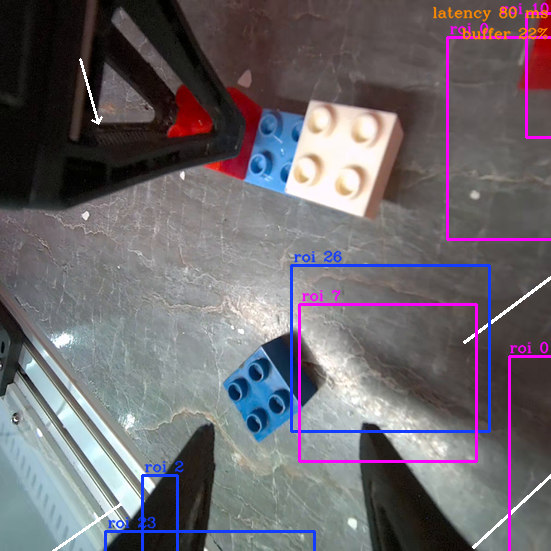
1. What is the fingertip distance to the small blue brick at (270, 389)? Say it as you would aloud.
five centimetres
